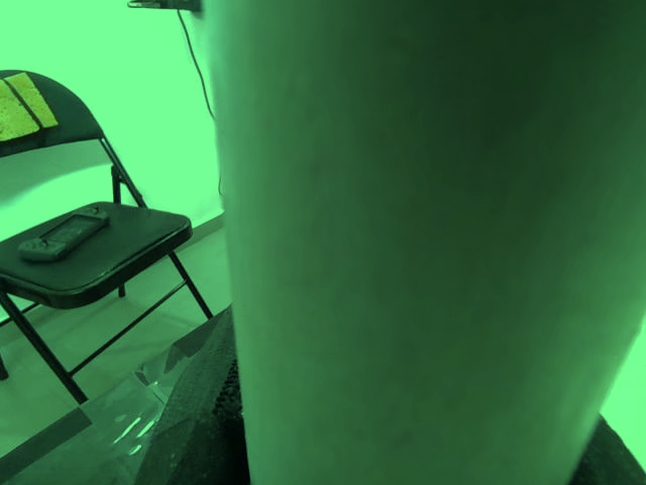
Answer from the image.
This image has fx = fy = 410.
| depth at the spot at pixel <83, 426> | 19.8 cm |
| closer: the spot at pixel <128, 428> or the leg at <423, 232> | The leg at <423, 232> |
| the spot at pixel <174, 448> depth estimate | 6.1 cm |
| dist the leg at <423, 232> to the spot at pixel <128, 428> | 20.7 cm |
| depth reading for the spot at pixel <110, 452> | 18.7 cm |
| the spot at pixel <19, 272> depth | 79.8 cm |
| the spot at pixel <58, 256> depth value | 82.4 cm |
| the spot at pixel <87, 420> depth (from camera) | 20.1 cm |
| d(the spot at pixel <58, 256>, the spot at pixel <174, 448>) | 92.6 cm |
